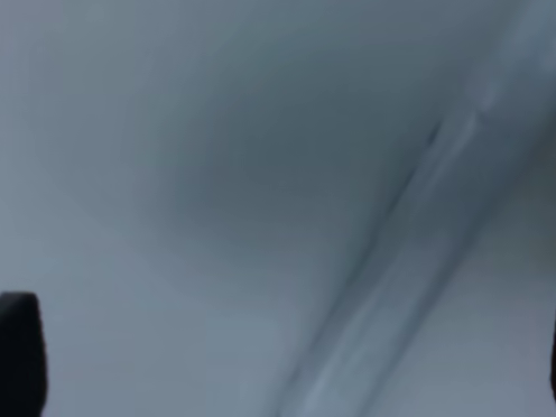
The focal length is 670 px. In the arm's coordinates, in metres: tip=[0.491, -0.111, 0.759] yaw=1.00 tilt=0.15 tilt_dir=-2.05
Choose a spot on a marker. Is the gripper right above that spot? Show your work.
Marker: pixel (457, 170)
Spot straight below the gripper: (314, 253)
Error right in the picture ≈ 0.028 m
Error up in the picture ≈ 0.019 m
Picture right, in the arm's axes = (cos(yaw), sin(yaw)) = (cos(1.00), sin(1.00)) = (0.540, 0.841)
Picture up, in the arm's axes = (-sin(yaw), cos(yaw)) = (-0.841, 0.540)
Move = error right × picture right + error up × picture up = 0.028 × (0.540, 0.841) + 0.019 × (-0.841, 0.540) = (-0.001, 0.034) m
Goal = tip + move = (0.491, -0.111) + (-0.001, 0.034) = (0.490, -0.077) m
Length of the move = √((-0.001)² + 0.034²) = 0.034 m
Lined up (within 0.02 m)? 0.034 ≥ 0.02, so no
